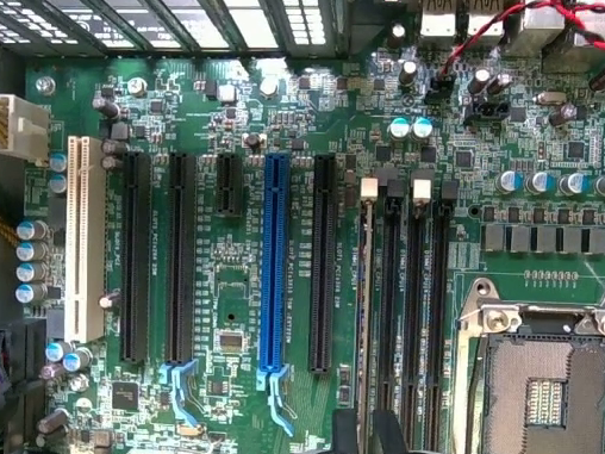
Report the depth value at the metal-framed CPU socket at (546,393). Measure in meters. 0.19
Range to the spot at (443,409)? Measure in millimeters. 193
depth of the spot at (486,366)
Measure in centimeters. 19
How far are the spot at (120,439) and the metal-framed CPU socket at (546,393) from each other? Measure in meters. 0.19
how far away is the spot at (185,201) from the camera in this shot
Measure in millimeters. 205
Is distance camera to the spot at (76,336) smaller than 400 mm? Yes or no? Yes
